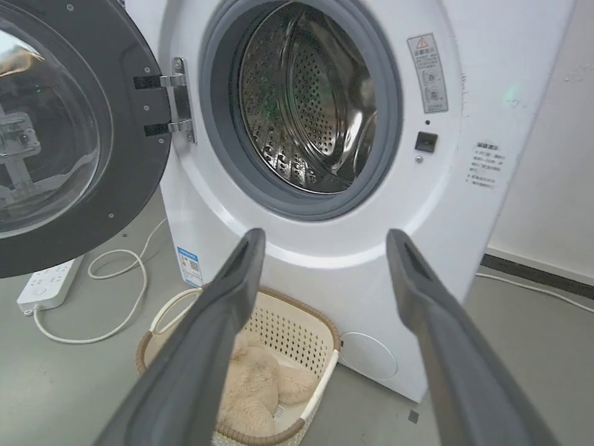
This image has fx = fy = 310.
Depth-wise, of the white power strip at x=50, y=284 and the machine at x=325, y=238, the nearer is the machine.
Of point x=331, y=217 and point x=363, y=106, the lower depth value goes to point x=331, y=217.
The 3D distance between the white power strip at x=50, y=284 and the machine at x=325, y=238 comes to 75.8 centimeters.
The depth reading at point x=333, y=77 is 73.7 centimeters.
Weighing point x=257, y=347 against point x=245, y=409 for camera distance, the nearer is point x=245, y=409.
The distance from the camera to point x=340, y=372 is 61.5 centimeters.
